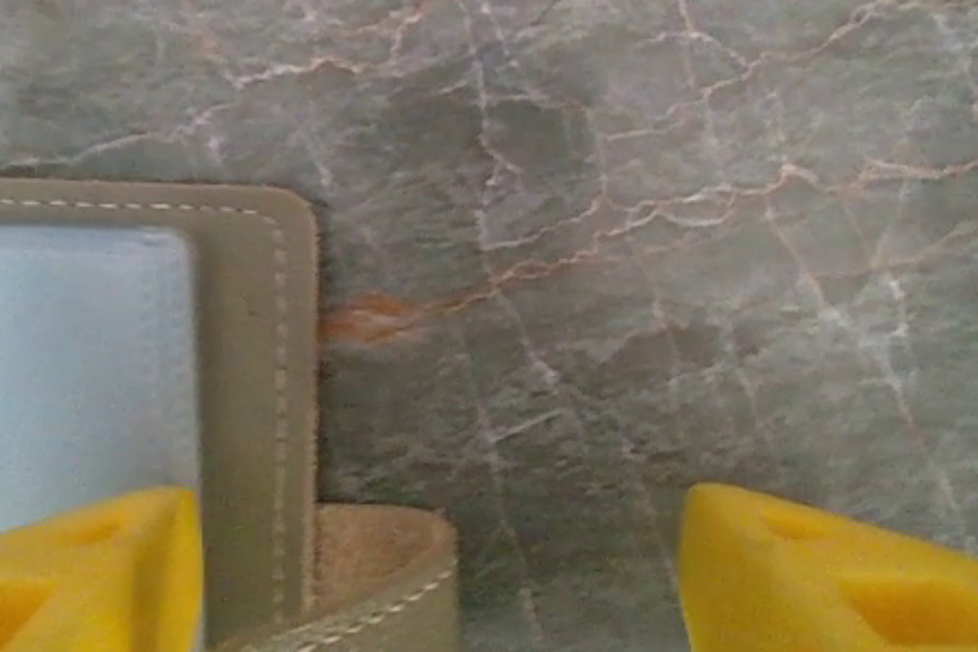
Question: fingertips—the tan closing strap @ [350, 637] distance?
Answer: 0.6 in.

